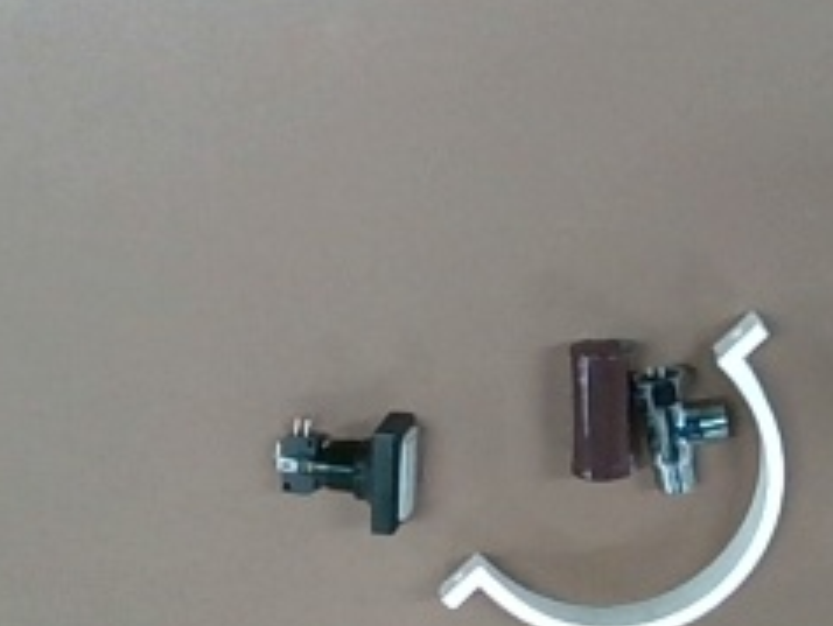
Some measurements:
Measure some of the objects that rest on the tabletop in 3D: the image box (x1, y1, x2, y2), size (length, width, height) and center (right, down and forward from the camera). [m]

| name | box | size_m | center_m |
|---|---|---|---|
| dark brown cylinder | [570, 339, 634, 483] | [0.060, 0.024, 0.026] | [0.084, 0.042, 0.625] |

